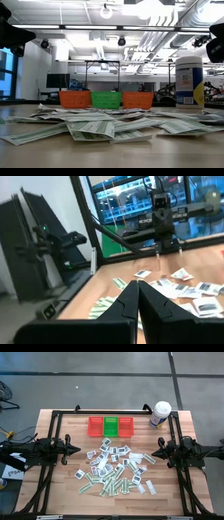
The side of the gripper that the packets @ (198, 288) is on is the right.
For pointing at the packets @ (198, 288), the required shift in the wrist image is down.
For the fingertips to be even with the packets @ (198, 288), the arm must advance 26.0 centimeters.
